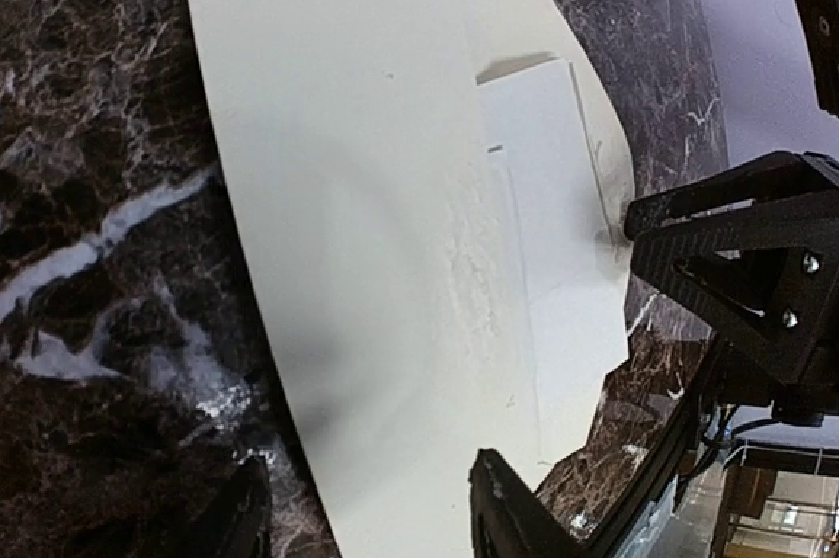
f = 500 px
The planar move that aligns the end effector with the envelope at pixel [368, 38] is 0.0 inches to the left and 3.0 inches up.
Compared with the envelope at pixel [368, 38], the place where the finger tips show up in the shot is lower.
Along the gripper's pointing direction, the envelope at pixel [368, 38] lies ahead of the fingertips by 2.8 inches.
